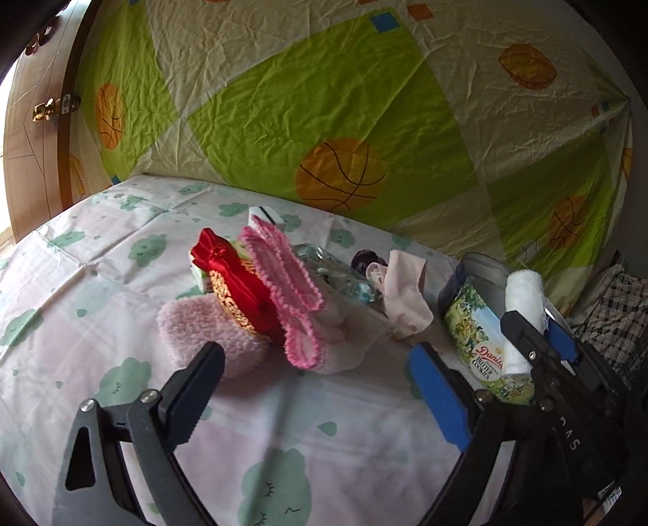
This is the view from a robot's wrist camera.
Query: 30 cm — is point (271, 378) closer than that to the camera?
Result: Yes.
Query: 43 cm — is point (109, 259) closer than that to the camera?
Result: Yes.
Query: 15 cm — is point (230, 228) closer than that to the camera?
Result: No.
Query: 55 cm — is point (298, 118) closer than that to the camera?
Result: Yes.
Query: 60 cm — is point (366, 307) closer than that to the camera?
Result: Yes.
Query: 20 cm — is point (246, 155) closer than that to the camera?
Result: No.
